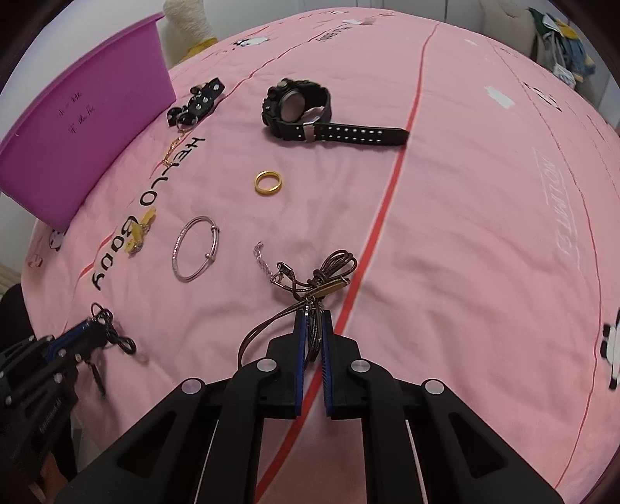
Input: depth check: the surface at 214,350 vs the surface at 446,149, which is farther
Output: The surface at 446,149.
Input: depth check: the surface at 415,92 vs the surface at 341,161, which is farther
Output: The surface at 415,92.
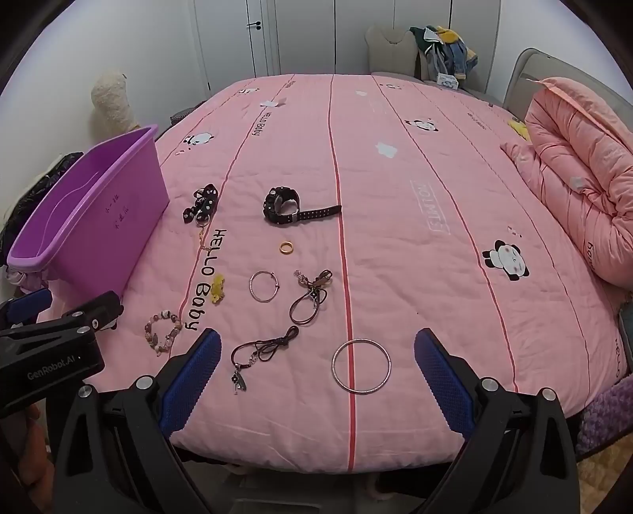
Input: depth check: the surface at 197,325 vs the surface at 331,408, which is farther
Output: The surface at 197,325.
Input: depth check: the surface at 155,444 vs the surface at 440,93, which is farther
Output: The surface at 440,93.
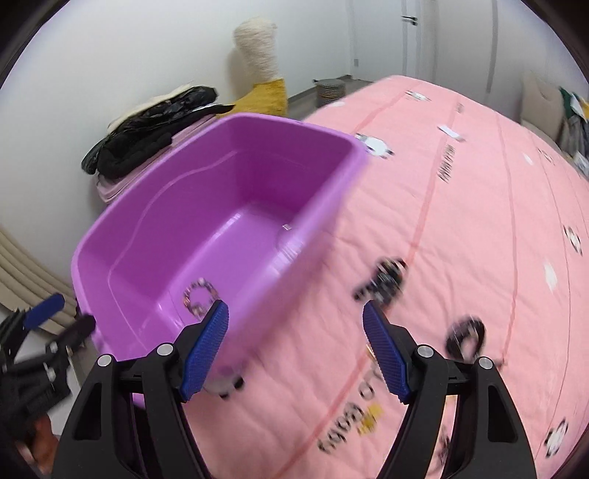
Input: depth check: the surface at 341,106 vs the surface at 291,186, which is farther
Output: The surface at 341,106.
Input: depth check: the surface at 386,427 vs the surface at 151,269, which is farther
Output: The surface at 151,269.
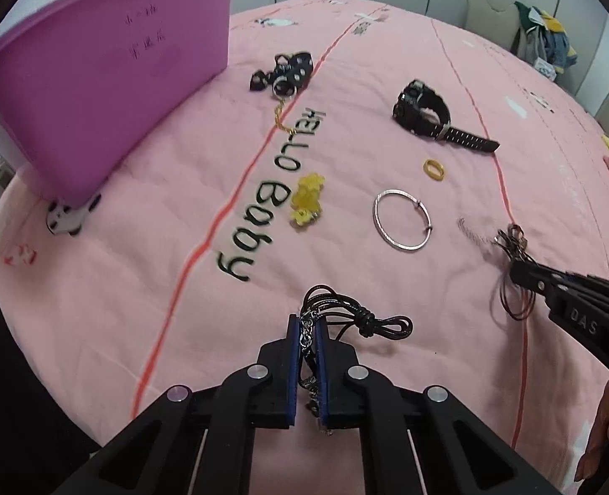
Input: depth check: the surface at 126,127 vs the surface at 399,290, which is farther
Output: The surface at 126,127.
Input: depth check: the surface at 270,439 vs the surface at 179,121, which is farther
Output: The surface at 179,121.
